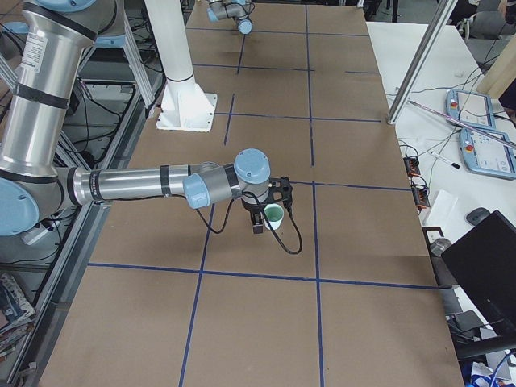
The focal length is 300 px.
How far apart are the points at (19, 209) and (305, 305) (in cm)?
79.8
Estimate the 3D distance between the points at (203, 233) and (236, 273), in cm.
20.0
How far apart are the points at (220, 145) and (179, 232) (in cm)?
45.4
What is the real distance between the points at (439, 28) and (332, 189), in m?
0.68
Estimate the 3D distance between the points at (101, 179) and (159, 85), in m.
0.79
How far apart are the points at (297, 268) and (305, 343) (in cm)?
23.5
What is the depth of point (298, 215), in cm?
115.1
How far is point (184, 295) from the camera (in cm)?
98.0
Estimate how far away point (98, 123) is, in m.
2.48
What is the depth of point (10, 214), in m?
0.55
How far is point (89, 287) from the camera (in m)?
0.99
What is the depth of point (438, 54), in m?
1.98
